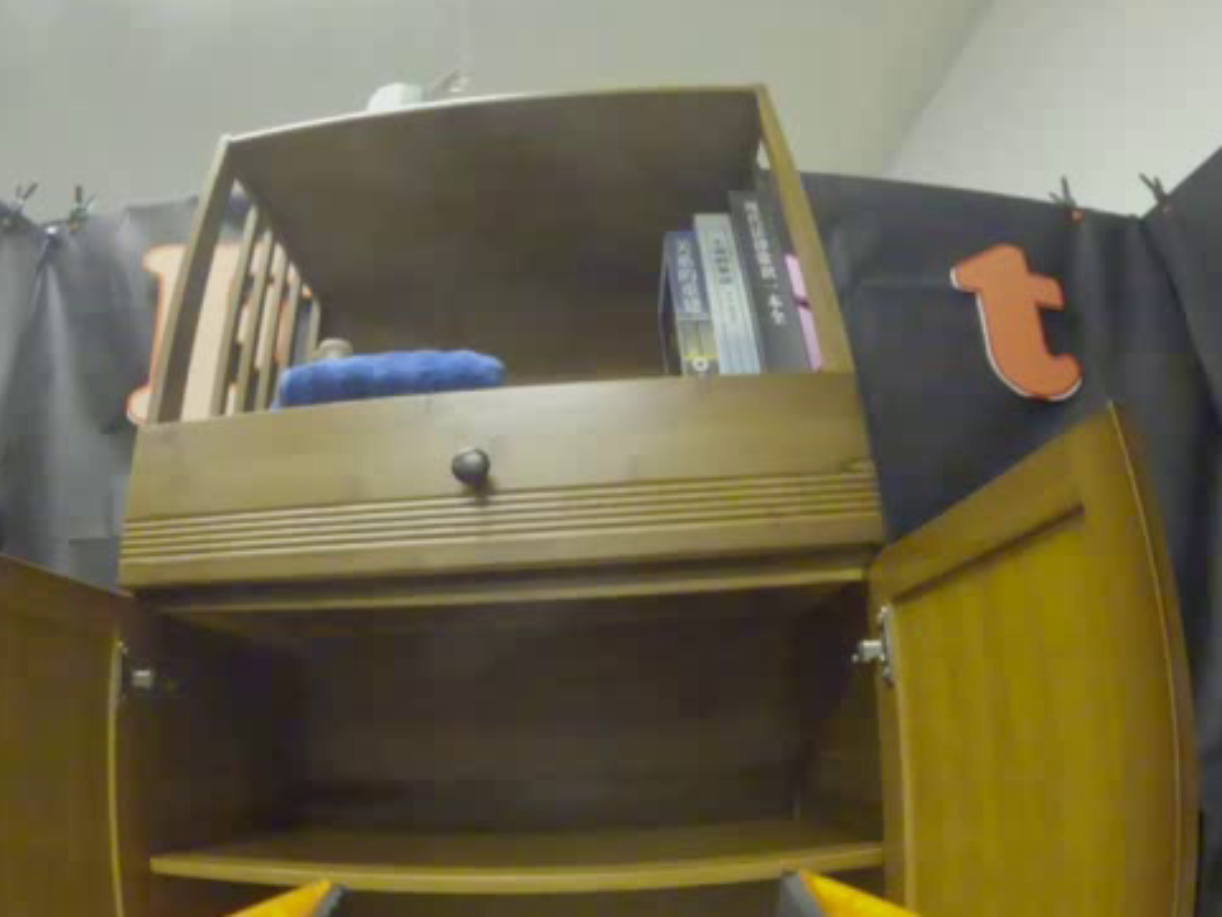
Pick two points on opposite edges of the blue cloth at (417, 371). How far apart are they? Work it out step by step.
Real span ≈ 17.9 cm
Edges: (278, 385), (498, 363)
Apparent span = √((498 - 278)² + (385 - 363)²) = 221 px
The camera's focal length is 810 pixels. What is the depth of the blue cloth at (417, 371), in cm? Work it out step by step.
Distance = focal length · real span / apparent span = 810 · 17.9 / 221 = 65.6 cm
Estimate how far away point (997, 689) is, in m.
0.377
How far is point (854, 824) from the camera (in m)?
0.628
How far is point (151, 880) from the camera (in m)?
0.512
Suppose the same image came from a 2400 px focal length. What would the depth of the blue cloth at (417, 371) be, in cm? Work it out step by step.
Distance = focal length · real span / apparent span = 2400 · 17.9 / 221 = 194.4 cm
